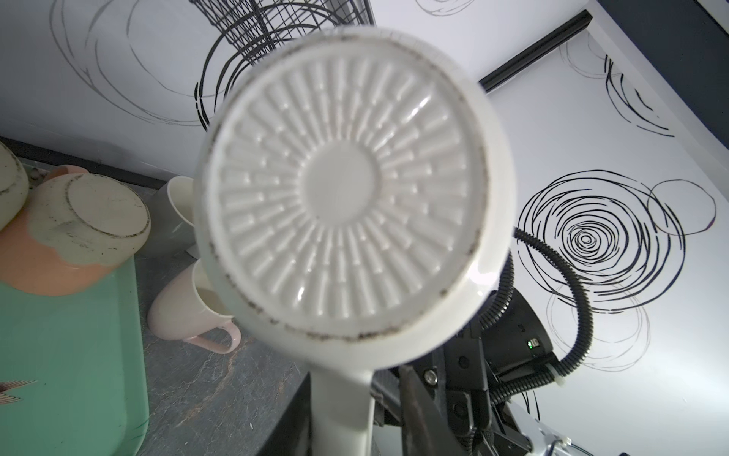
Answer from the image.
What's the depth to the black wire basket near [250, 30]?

I'd say 33.8 centimetres.

